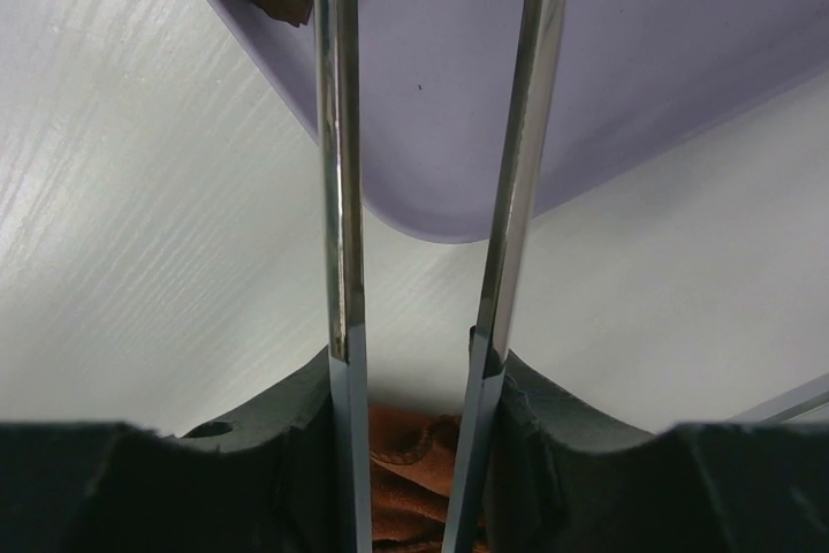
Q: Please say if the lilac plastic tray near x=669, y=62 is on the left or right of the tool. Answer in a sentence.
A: Relative to the end effector, the lilac plastic tray falls on the right.
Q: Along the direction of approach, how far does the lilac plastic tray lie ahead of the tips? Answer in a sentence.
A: The along-axis distance from the fingertips to the lilac plastic tray works out to 5.4 centimetres.
